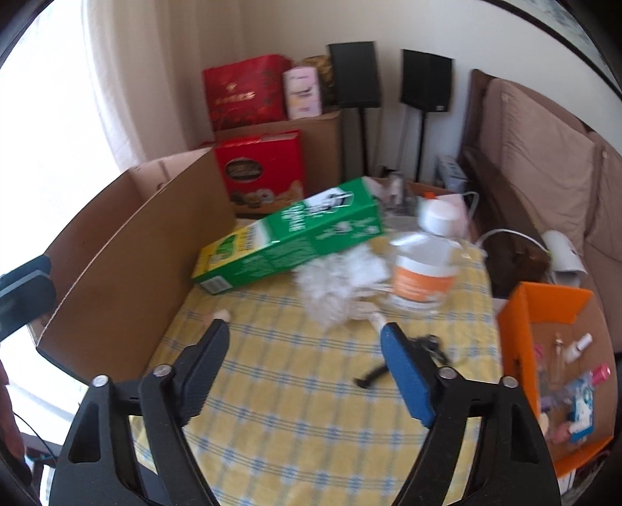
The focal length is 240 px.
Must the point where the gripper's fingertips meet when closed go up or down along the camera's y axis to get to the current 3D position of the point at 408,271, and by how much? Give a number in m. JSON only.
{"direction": "up", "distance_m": 0.025}

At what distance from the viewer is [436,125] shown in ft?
2.57

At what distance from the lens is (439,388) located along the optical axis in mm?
63

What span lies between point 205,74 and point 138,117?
1.003 feet

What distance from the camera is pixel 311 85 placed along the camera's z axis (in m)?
0.56

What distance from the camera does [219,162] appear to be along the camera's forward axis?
2.011 ft

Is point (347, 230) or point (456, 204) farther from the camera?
point (456, 204)

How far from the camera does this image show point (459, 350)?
21.0 centimetres

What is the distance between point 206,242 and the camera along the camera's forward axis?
0.33m

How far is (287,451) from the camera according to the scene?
16.5 centimetres

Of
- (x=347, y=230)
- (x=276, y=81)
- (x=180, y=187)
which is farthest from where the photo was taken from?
(x=276, y=81)

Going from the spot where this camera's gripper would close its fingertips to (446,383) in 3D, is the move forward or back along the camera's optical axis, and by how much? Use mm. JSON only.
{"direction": "back", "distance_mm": 67}

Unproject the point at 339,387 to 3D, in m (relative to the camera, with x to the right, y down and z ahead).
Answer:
(0.034, 0.125, 0.208)

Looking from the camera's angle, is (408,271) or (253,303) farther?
(253,303)

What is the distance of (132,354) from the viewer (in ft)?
0.69

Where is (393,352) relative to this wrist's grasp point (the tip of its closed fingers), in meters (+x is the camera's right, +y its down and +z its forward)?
(0.037, 0.003, -0.038)

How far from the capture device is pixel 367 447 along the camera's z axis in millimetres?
160

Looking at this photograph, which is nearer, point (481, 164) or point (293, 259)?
point (293, 259)

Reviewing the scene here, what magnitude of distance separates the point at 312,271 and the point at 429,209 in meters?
0.13

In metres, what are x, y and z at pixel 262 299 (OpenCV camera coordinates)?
(-0.052, 0.051, 0.291)

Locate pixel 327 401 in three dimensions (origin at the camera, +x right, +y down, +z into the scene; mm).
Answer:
(22, 136, 198)

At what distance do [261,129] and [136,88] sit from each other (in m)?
0.38

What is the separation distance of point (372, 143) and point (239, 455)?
1.04 m

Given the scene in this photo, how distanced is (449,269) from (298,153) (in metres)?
0.51

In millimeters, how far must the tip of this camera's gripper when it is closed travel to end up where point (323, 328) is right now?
134

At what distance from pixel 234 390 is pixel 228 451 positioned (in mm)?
68

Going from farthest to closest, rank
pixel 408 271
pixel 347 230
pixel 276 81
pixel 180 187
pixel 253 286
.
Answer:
pixel 276 81 > pixel 253 286 > pixel 180 187 > pixel 347 230 > pixel 408 271
